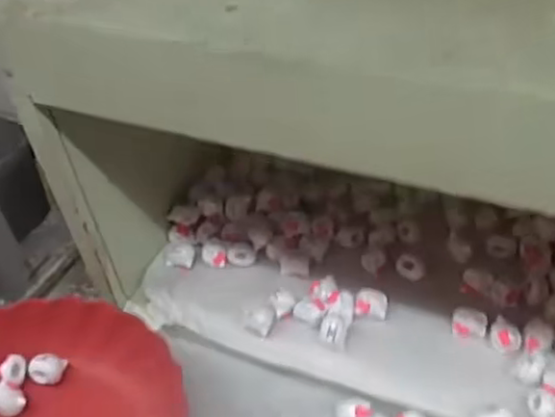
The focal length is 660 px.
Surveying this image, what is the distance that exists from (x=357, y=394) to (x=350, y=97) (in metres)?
0.256

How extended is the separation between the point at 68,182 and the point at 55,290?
0.187 metres

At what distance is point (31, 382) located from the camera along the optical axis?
53.4cm

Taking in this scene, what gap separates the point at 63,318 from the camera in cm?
55.6

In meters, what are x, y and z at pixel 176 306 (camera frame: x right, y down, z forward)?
(-0.083, 0.081, 0.553)

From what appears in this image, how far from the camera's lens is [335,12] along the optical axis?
0.341 m

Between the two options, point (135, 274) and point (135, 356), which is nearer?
point (135, 356)

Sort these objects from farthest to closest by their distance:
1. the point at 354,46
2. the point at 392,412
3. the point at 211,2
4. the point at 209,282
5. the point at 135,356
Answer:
the point at 209,282 → the point at 135,356 → the point at 392,412 → the point at 211,2 → the point at 354,46

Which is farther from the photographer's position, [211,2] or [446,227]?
[446,227]

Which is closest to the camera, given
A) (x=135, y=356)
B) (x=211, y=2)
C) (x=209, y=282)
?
(x=211, y=2)

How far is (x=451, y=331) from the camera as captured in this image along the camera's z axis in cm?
50.9

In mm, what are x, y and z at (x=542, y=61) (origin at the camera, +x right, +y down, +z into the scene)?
(121, -67, 293)

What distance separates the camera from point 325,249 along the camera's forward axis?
0.586 metres

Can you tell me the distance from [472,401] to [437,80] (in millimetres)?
276

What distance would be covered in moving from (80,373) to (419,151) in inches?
14.02

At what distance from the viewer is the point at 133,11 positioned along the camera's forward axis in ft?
1.212

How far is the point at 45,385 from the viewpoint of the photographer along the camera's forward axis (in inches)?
20.96

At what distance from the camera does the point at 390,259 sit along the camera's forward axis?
1.863 feet

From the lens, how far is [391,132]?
0.315 metres

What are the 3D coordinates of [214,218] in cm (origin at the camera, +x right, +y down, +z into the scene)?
(-5.7, 0.9, 60.7)

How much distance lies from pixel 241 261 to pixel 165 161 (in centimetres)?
11.5
